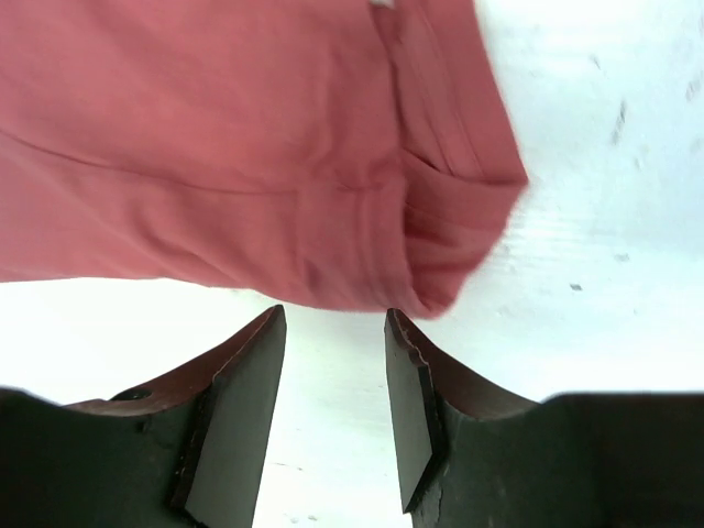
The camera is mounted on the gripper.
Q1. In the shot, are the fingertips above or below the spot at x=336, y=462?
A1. above

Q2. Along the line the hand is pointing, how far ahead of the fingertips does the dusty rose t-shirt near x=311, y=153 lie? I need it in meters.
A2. 0.071 meters

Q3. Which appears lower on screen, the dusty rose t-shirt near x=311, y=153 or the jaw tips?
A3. the jaw tips

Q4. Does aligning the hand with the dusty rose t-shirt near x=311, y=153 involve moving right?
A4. no

